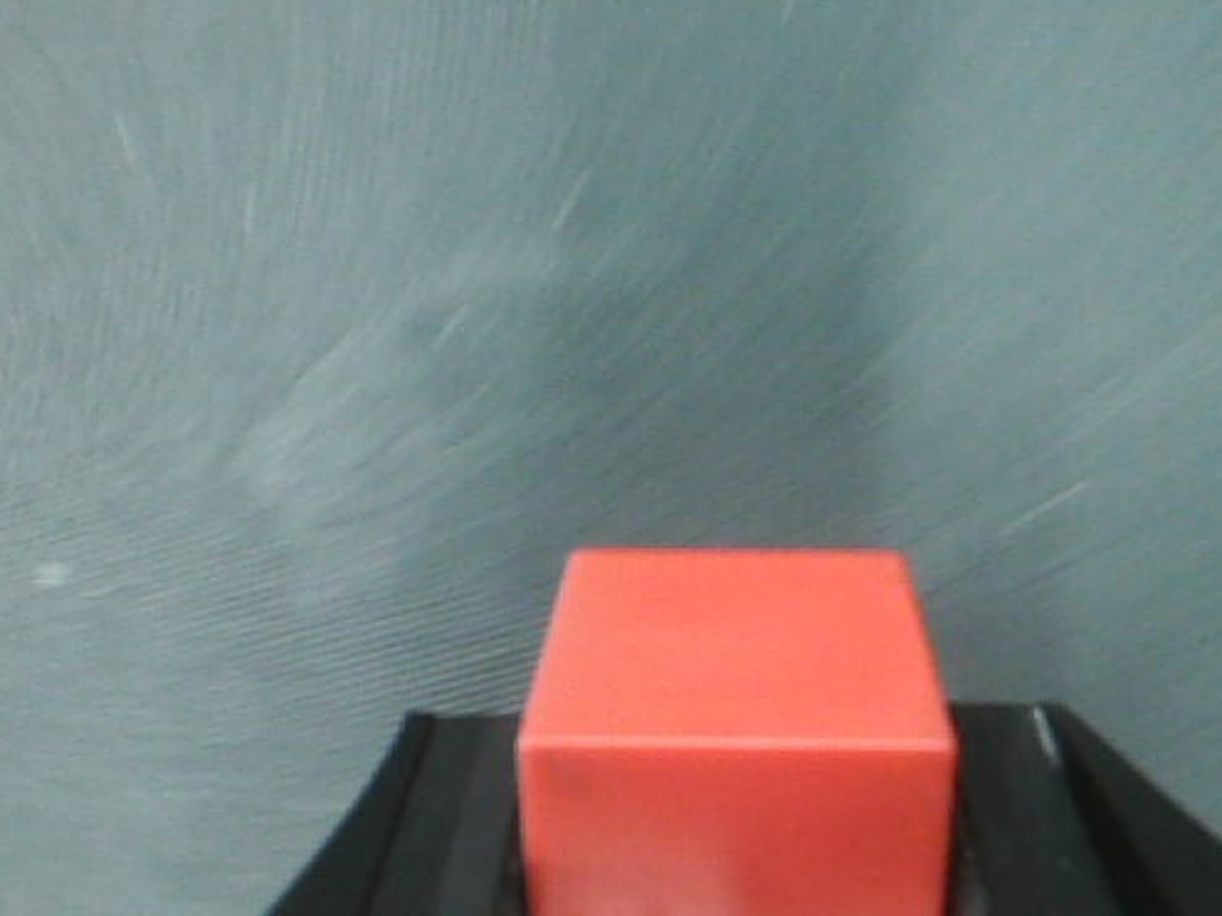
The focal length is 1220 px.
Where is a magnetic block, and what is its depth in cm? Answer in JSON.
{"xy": [739, 746], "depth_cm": 9.5}
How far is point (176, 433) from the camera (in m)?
0.186
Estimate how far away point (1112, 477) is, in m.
0.183
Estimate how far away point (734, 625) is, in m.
0.113
